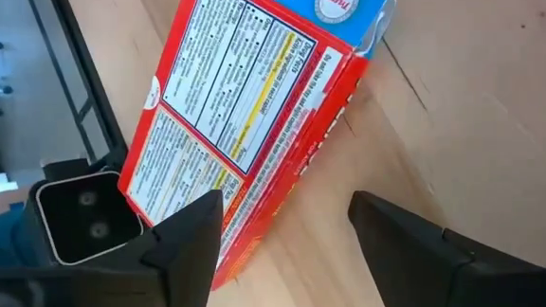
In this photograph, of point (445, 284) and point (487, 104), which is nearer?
point (445, 284)

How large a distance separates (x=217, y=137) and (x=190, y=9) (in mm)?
57

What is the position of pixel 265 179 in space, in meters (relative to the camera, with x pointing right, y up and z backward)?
(-0.003, -0.010, -0.120)

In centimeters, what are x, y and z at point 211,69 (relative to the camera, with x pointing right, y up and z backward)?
(-2.6, 3.5, -12.8)

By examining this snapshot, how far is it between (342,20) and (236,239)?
0.09 metres

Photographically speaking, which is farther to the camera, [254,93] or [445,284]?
[254,93]

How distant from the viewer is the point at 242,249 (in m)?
0.14

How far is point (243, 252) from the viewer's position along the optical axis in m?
0.14

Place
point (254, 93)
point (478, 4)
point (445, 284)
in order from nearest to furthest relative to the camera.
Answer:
point (445, 284)
point (478, 4)
point (254, 93)

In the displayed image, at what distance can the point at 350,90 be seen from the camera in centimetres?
10.5

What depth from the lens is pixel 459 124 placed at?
0.299 feet

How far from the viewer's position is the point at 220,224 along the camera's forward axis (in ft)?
0.31

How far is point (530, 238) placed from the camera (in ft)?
0.28

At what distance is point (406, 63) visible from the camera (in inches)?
3.82

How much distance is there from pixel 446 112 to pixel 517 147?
20mm

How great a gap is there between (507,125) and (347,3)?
0.191ft

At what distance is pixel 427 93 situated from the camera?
95mm

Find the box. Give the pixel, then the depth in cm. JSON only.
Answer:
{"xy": [241, 109], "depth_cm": 12.3}
